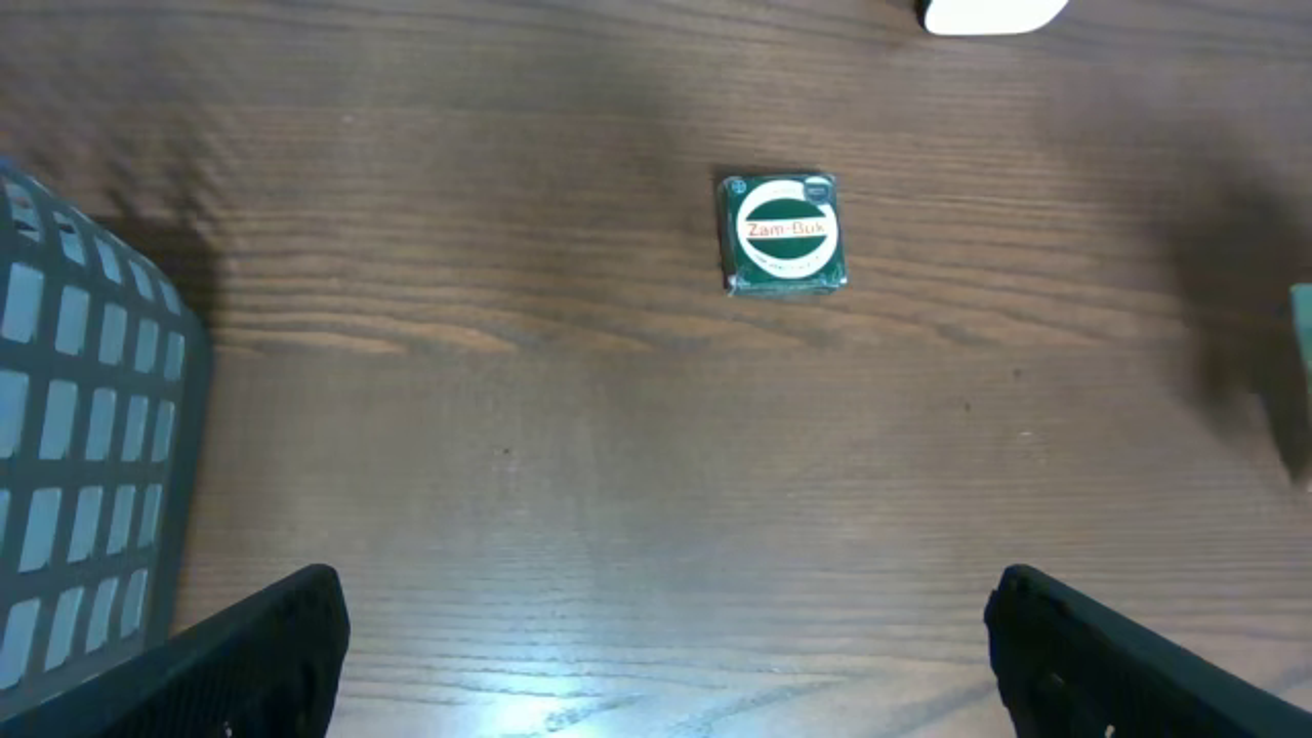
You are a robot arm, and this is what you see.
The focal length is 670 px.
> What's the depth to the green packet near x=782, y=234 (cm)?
36.1 cm
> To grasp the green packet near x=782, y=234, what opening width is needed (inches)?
2.5 in
